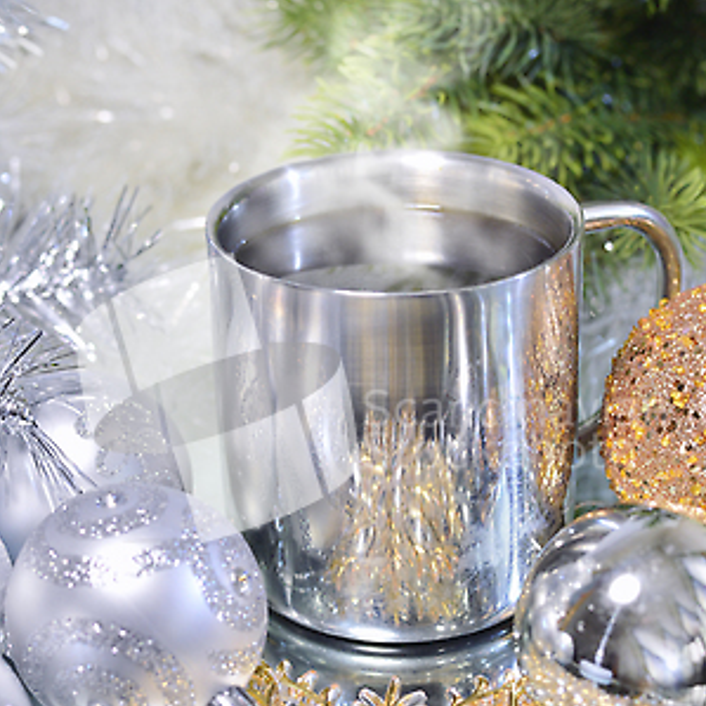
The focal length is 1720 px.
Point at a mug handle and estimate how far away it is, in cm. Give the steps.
Pixel: (662, 249)
Opposite edges: (586, 447), (645, 206)
Apparent size = √((645 − 586)² + (447 − 206)²) = 248 px
True size ≈ 5.8 cm
Depth = focal length × true size / apparent size = 1720 × 5.8 / 248 = 40.2 cm
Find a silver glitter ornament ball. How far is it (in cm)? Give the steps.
Pixel: (133, 612)
Opposite edges: (31, 690), (237, 532)
Apparent size = √((237 − 31)² + (690 − 532)²) = 260 px
True size ≈ 5.1 cm
Depth = focal length × true size / apparent size = 1720 × 5.1 / 260 = 33.7 cm
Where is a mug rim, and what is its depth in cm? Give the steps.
Pixel: (409, 159)
Opposite edges: (206, 220), (579, 211)
Apparent size = √((579 − 206)² + (220 − 211)²) = 373 px
True size ≈ 8.3 cm
Depth = focal length × true size / apparent size = 1720 × 8.3 / 373 = 38.3 cm
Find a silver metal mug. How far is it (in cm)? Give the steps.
Pixel: (402, 383)
Opposite edges: (374, 638), (426, 152)
Apparent size = √((426 − 374)² + (638 − 152)²) = 489 px
True size ≈ 10.3 cm
Depth = focal length × true size / apparent size = 1720 × 10.3 / 489 = 36.2 cm
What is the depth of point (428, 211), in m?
0.407
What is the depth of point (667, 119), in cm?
49.7
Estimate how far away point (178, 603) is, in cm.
33.6
